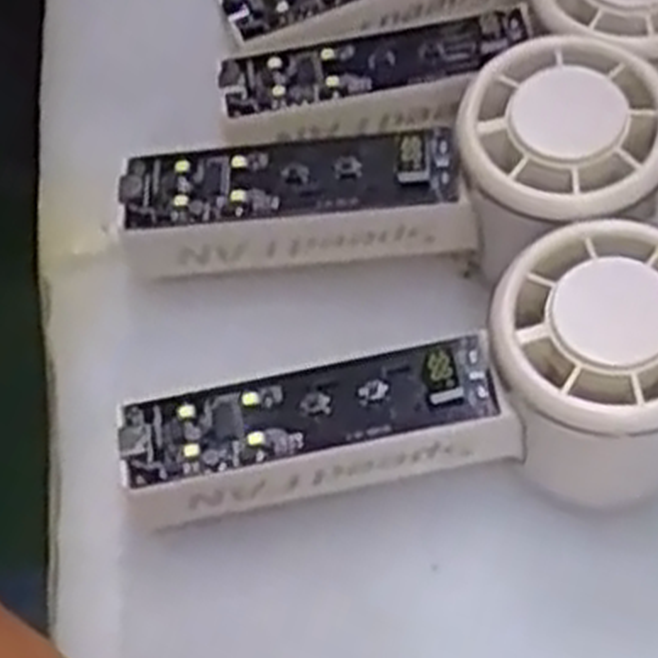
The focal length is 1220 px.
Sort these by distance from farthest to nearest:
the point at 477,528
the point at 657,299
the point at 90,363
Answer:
the point at 90,363 → the point at 477,528 → the point at 657,299

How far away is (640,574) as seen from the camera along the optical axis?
31.5cm

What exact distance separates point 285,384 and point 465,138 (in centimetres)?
8.0

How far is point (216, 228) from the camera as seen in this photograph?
1.103ft

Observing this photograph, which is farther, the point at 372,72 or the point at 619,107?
the point at 372,72

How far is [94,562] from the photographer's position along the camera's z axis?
32.1cm

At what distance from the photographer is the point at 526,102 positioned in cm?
31.6

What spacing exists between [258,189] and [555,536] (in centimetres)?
12.3

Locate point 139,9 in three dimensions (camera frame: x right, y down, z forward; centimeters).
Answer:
(-6.5, -11.0, 42.4)

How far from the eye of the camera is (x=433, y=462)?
30.7cm

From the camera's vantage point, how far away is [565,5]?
0.34m

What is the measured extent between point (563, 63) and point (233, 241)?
0.10 meters

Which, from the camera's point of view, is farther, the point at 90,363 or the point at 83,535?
the point at 90,363

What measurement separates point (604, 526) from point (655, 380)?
0.05m

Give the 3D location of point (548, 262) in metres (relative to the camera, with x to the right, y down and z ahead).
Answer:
(0.054, -0.016, 0.298)

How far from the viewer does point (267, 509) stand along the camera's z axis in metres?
0.32

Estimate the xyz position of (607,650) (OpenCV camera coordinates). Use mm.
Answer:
(70, 81, 303)

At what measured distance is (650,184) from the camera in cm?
30.8

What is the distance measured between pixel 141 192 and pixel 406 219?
74mm

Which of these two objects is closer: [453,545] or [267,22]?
[453,545]

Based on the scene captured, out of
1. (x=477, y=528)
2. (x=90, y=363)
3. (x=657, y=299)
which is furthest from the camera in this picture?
(x=90, y=363)

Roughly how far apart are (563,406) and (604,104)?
0.09 meters

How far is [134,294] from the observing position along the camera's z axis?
36.5cm
